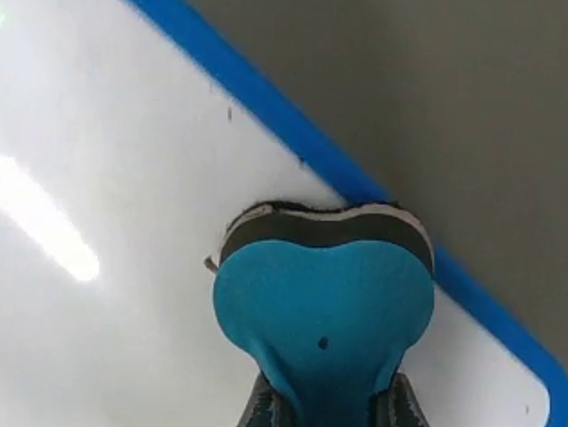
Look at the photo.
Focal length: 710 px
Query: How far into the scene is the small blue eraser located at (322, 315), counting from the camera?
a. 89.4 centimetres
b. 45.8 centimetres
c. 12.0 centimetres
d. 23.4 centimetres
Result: c
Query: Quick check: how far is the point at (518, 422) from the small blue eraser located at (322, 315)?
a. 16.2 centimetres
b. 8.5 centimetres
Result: b
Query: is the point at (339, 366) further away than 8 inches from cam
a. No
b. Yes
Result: a
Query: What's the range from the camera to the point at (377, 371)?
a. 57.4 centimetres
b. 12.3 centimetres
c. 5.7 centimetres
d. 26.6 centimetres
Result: b
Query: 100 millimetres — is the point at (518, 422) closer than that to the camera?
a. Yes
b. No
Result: b
